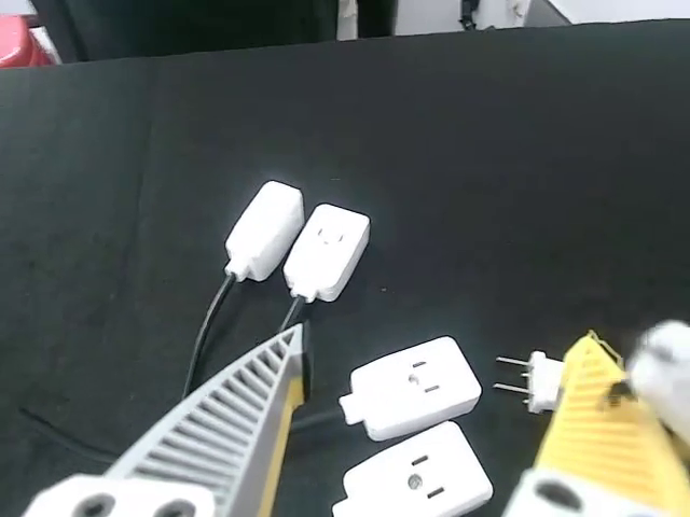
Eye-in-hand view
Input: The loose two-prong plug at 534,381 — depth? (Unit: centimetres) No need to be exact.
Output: 23cm
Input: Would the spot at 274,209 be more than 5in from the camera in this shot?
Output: Yes
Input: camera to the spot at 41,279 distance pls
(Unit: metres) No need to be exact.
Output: 0.28m
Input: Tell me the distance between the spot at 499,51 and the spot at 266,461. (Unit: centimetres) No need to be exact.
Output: 43cm
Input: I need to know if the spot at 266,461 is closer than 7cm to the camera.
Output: No
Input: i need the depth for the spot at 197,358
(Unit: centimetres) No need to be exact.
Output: 25cm
